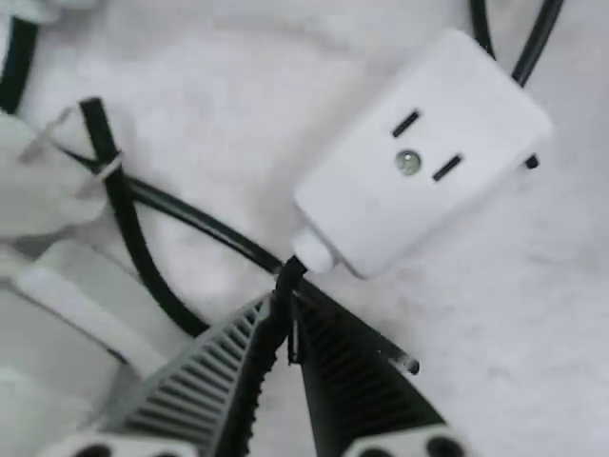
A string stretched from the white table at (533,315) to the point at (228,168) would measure 11.1 cm.
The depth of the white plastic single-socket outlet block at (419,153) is 9.3 cm.
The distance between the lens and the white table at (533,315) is 14.5 cm.
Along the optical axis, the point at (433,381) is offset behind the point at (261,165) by 3.9 cm.
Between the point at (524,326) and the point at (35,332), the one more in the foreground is the point at (35,332).
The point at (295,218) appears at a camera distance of 12.5 cm.
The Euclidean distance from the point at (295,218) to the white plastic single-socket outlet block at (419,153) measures 4.4 cm.
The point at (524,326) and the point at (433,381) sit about 3.7 cm from each other.
